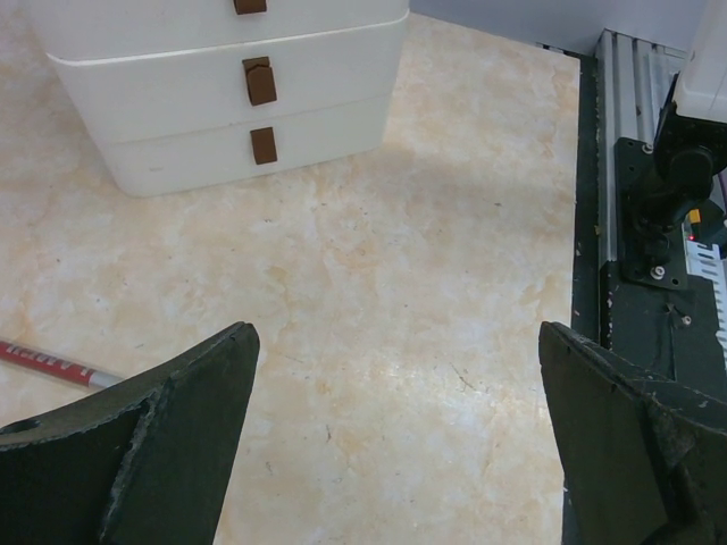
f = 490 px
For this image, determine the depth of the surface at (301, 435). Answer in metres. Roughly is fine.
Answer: about 0.39 metres
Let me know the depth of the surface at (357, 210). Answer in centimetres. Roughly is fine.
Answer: about 49 centimetres
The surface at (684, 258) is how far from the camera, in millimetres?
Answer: about 488 millimetres
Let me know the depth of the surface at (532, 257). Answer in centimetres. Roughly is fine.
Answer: about 48 centimetres
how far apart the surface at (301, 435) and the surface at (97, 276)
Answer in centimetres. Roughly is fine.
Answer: about 22 centimetres
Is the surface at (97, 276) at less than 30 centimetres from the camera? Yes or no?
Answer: no
